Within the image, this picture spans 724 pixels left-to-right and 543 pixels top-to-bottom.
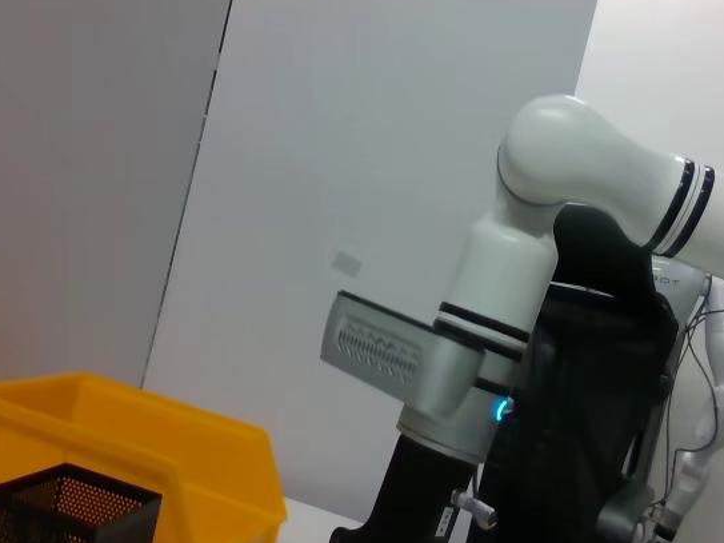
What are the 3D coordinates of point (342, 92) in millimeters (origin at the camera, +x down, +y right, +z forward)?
(-199, -22, 899)

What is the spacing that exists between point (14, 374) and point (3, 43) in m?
0.279

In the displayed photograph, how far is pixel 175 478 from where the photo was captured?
52.7cm

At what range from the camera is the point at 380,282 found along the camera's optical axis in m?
0.900

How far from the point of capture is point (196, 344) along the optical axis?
92.8cm

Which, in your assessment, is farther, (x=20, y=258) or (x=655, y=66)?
(x=655, y=66)

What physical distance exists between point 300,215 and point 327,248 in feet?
0.158

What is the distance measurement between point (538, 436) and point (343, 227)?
1.116 metres

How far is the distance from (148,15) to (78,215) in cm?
20.1

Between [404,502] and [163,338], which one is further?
[163,338]

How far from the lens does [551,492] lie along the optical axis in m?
1.791

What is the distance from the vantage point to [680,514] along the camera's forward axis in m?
2.142

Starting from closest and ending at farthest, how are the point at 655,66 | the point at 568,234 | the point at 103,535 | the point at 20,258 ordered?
the point at 103,535 → the point at 20,258 → the point at 568,234 → the point at 655,66

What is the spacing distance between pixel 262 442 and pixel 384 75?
0.441 metres

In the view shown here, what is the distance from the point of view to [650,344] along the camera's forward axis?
1830mm

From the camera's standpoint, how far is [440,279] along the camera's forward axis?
0.892 m

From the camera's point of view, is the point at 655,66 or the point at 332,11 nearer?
the point at 332,11

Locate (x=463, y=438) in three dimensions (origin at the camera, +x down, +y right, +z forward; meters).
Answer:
(0.110, 0.067, 0.538)

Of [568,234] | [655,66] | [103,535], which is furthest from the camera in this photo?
[655,66]

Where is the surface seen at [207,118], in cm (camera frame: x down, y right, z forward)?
(-17.4, -17.5, 91.8)

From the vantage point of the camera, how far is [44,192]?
2.249 ft

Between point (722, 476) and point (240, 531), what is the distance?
2.165m

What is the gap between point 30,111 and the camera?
2.118ft
